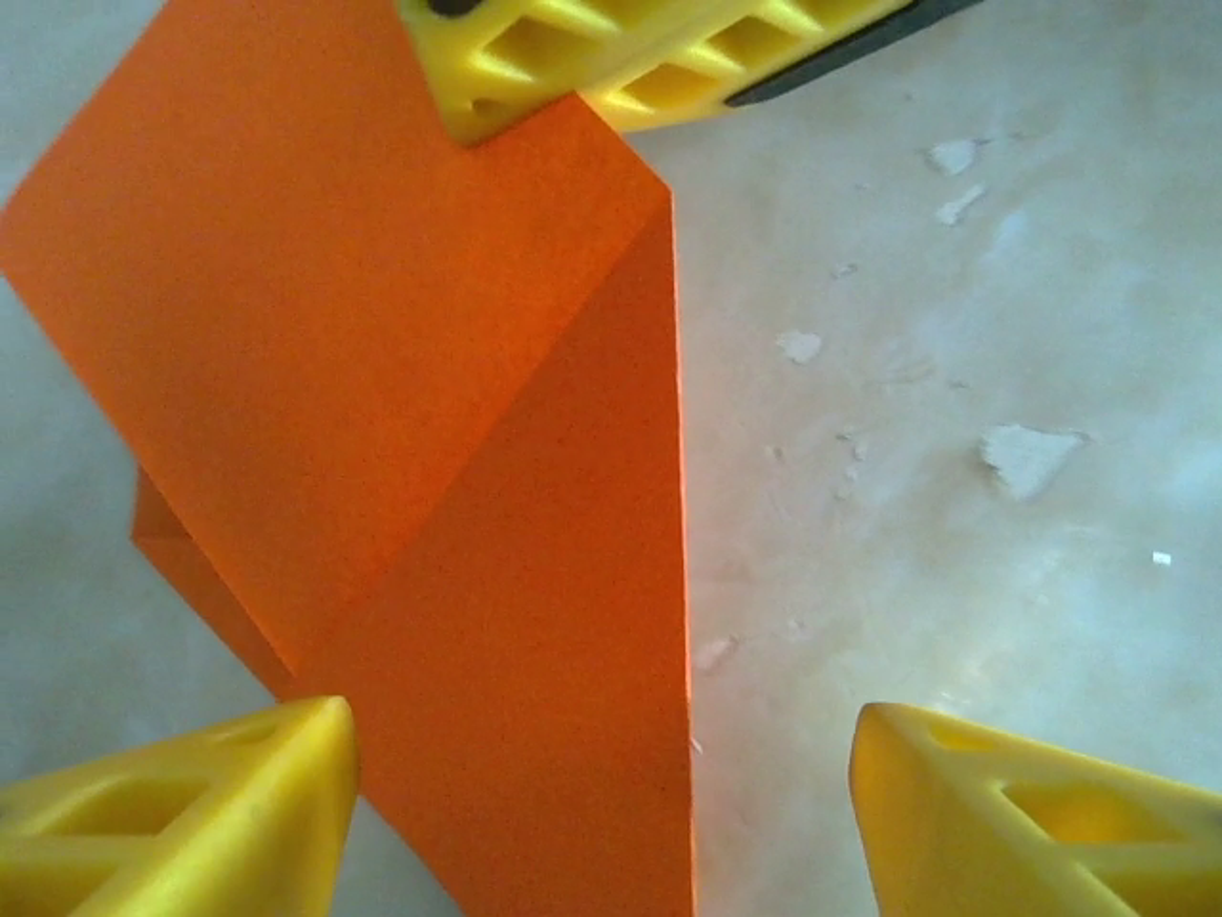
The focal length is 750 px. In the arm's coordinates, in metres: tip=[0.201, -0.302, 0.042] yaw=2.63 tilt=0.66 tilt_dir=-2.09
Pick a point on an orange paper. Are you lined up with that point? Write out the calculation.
Orange paper: at (375, 348)
Spot straight below the gripper: (604, 729)
Gap right in the picture ≈ -0.033 m
Gap up in the picture ≈ 0.053 m
Picture right, in the arm's axes = (cos(yaw), sin(yaw)) = (cos(2.63), sin(2.63)) = (-0.872, 0.490)
Picture up, in the arm's axes = (-sin(yaw), cos(yaw)) = (-0.490, -0.872)
Move = gap right · picture right + gap up · picture up = -0.033 · (-0.872, 0.490) + 0.053 · (-0.490, -0.872) = (0.003, -0.062) m
Goal = tip + move = (0.201, -0.302) + (0.003, -0.062) = (0.204, -0.364) m
Distance to move = √(0.003² + (-0.062)²) = 0.062 m
Lined up (within 0.02 m)? 0.062 ≥ 0.02, so no
